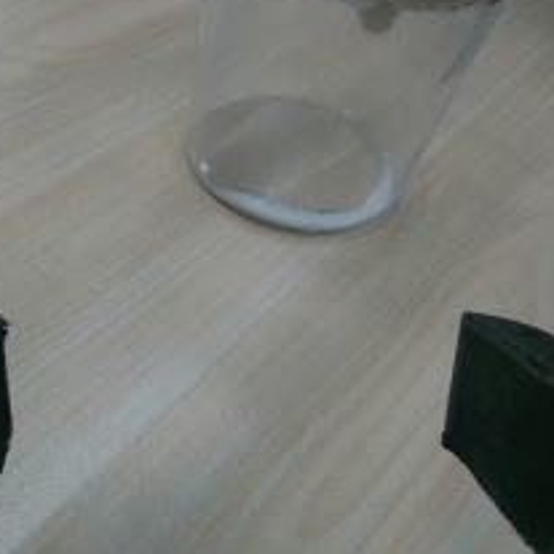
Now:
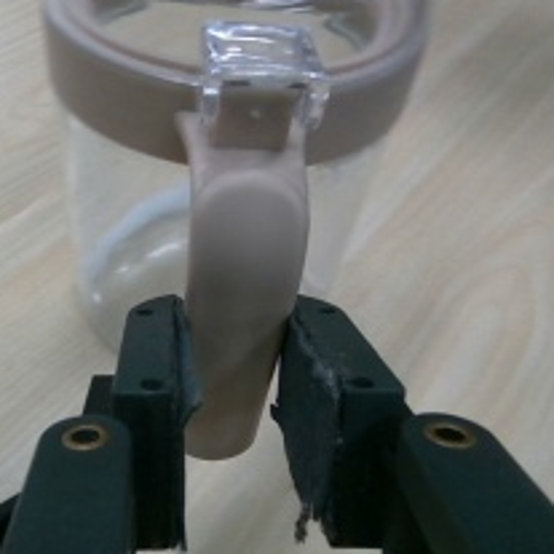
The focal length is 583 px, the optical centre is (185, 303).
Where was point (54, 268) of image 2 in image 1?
[34, 221]
